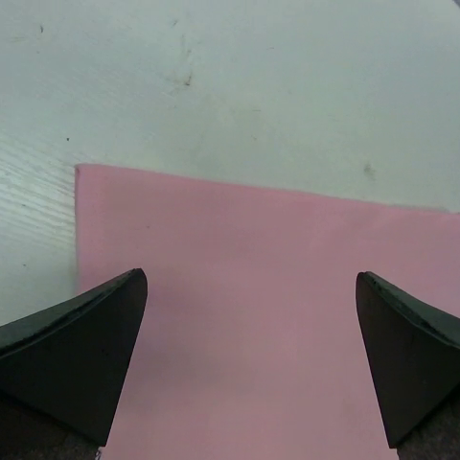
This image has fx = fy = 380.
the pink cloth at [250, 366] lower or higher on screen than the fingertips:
lower
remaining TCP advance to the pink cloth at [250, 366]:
1.1 inches
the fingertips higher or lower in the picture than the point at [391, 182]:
lower
